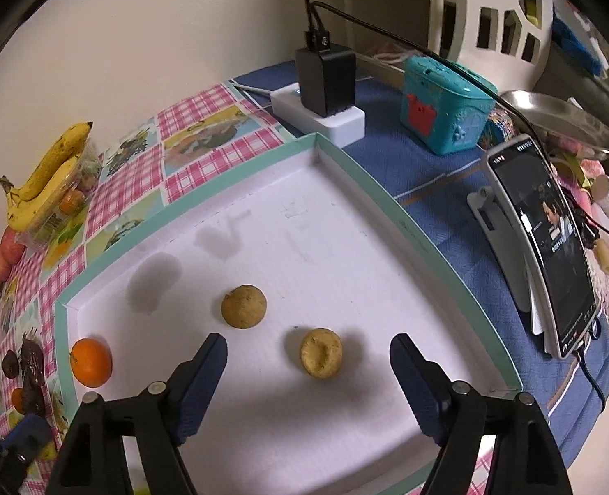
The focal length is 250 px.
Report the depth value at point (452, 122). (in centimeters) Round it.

I'd say 18 centimeters.

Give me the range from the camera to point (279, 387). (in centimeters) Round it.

The depth is 12 centimeters.

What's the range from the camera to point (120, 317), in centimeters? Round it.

I'd estimate 16 centimeters.

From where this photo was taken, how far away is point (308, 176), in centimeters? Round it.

20 centimeters, roughly.

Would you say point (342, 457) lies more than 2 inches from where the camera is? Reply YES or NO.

YES.

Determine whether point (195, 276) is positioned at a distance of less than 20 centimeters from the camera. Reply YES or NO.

YES.

